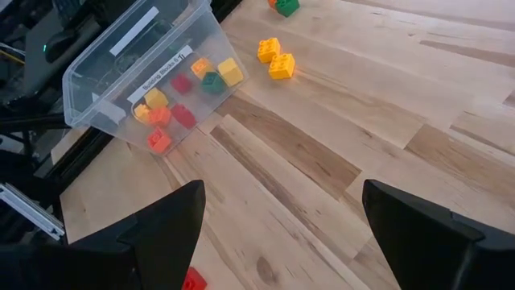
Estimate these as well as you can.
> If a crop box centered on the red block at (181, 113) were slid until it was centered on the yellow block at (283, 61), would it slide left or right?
right
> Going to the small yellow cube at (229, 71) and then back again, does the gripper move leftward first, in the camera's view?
yes
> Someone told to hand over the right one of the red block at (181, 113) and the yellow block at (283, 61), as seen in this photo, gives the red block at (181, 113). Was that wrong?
yes
